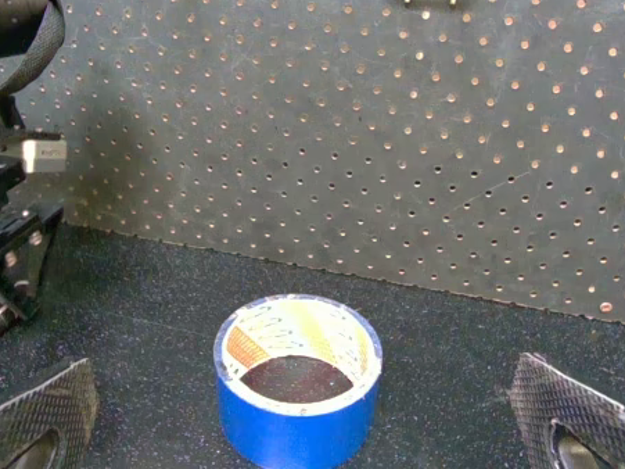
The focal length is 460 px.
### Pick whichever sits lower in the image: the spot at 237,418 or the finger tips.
the spot at 237,418

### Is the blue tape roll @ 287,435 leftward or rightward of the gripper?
left

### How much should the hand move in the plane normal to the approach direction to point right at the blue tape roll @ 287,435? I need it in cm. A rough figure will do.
left 1 cm, then down 12 cm

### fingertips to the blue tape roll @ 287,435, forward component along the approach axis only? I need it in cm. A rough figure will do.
7 cm

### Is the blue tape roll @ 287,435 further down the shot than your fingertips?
yes

